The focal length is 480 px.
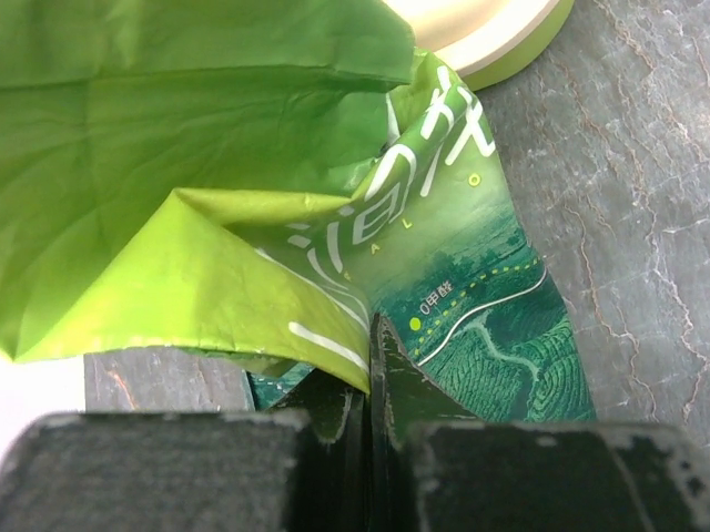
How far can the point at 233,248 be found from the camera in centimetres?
8.4

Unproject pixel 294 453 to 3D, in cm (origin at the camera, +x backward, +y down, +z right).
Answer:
(-3.3, 1.3, -0.4)

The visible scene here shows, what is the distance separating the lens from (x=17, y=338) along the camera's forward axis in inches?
2.96

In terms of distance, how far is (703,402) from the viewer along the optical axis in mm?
209

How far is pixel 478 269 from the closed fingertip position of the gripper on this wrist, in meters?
0.052

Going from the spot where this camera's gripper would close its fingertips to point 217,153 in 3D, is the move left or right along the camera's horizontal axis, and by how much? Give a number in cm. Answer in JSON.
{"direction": "left", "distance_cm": 3.2}

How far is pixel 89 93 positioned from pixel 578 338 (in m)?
0.237

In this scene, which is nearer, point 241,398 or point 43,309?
point 43,309

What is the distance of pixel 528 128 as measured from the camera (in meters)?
0.259

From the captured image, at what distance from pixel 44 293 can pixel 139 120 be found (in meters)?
0.032

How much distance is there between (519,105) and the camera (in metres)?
0.262

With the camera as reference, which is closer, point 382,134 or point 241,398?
point 382,134

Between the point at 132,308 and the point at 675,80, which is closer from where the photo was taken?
the point at 132,308

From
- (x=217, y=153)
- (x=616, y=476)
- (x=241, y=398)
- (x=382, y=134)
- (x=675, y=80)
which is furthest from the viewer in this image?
(x=241, y=398)

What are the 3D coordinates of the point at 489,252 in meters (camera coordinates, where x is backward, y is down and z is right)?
(-0.178, -0.005, 0.051)

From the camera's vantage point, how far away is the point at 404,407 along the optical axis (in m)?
0.080

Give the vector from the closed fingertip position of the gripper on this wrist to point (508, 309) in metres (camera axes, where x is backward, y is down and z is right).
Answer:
(-0.045, -0.001, 0.058)

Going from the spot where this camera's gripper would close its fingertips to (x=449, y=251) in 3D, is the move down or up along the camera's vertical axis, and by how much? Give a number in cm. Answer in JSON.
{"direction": "up", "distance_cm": 2.4}

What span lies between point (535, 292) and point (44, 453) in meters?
0.196

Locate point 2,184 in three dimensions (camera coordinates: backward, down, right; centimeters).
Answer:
(-7.2, -1.2, -5.1)

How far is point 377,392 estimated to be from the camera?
0.088 metres

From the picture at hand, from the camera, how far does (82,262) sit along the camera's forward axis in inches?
3.18

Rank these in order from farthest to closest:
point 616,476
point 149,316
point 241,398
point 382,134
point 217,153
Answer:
point 241,398, point 382,134, point 217,153, point 149,316, point 616,476

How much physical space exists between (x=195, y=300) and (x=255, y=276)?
13mm

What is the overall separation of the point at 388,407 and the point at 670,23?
24.3 centimetres

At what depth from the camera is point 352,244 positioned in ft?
0.420

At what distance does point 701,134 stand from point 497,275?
0.409 ft
